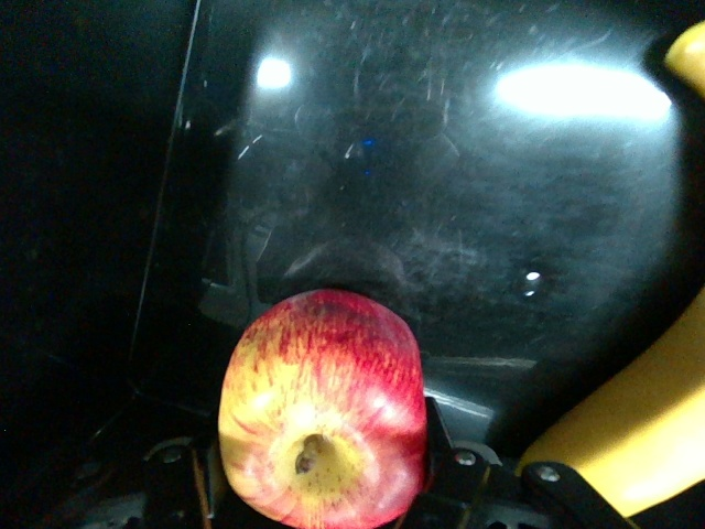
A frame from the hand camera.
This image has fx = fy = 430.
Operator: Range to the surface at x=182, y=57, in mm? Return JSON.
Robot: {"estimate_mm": 150}
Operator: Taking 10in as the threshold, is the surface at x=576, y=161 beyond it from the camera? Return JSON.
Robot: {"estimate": false}
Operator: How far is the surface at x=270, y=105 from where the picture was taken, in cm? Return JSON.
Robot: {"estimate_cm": 15.5}
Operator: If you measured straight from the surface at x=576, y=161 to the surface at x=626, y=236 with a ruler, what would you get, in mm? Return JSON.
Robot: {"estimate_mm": 36}
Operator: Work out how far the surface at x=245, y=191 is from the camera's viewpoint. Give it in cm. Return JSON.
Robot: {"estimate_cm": 16.5}
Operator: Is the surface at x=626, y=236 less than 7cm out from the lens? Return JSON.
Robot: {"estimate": false}
